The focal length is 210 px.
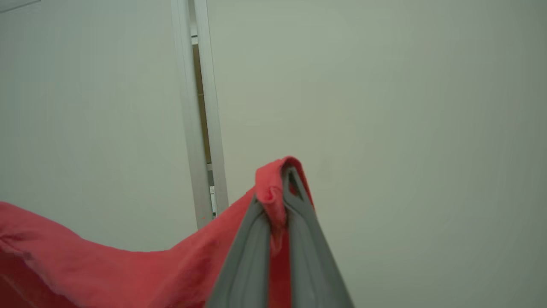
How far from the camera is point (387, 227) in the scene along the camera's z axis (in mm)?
473

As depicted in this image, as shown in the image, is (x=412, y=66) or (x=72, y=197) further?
(x=72, y=197)

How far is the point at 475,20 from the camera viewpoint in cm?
44.4

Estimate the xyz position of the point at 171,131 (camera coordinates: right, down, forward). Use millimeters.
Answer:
(-246, -53, 513)

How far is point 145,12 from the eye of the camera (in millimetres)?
514

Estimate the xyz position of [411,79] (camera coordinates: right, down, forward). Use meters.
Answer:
(0.311, -0.163, 0.461)

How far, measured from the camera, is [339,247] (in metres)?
0.481

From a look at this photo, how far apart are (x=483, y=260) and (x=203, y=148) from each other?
2.309 ft

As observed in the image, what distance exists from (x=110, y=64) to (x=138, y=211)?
1.244 ft

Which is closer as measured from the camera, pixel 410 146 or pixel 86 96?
pixel 410 146

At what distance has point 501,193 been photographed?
45.1cm

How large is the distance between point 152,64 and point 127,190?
1.051ft

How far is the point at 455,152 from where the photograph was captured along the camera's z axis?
457 mm

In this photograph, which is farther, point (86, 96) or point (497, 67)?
point (86, 96)

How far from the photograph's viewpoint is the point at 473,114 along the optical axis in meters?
0.451

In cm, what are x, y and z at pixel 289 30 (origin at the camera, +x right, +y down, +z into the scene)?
(4.1, -28.2, 48.3)

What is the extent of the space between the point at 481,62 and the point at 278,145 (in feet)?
1.606

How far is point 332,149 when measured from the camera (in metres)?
0.481

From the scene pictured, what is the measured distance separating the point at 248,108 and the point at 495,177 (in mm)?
584

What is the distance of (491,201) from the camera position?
0.453 m

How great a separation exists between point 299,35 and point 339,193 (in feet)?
1.229
